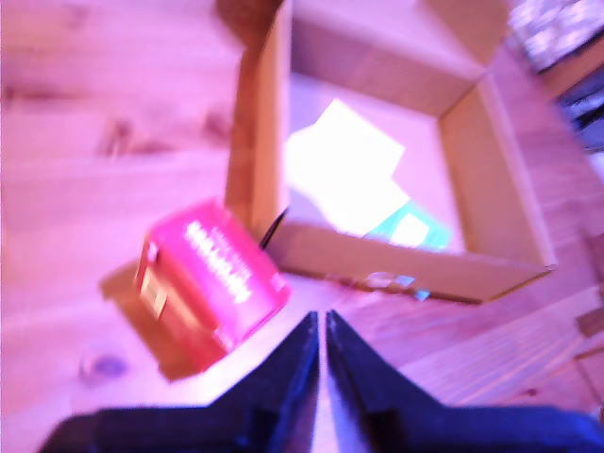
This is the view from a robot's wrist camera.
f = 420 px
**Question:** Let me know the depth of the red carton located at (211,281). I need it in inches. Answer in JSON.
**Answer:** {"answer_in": 7.5}

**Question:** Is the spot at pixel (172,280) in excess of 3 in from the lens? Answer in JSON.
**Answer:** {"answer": true}

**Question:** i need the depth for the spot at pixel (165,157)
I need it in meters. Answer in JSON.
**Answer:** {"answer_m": 0.304}

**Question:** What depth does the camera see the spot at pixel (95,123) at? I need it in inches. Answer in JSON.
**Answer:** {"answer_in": 11.7}

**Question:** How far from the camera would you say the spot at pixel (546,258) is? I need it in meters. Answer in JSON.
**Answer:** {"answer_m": 0.298}

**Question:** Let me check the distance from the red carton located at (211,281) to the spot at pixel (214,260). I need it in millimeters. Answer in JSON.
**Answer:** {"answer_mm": 10}

